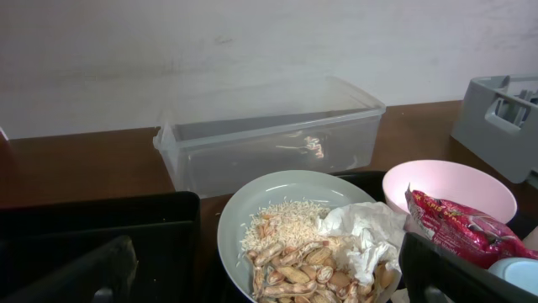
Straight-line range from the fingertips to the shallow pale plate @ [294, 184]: two hundred fifty-nine millimetres.
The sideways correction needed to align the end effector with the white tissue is ninety-five millimetres to the right.
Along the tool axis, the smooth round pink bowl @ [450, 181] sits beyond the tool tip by two hundred three millimetres.
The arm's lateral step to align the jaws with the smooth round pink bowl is two hundred fifteen millimetres to the right.
